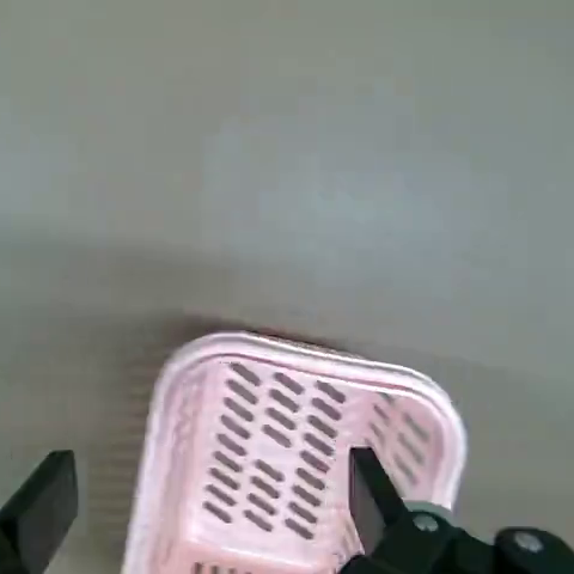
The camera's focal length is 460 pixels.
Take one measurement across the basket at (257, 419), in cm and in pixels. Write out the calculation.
Real size ~ 20.1 cm
Opposite edges: (145, 446), (454, 501)
Size in pixels = sqrt((454 - 145)**2 + (501 - 446)**2) = 314 px
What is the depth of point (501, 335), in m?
0.43
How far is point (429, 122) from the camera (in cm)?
41.4
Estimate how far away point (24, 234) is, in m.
0.44
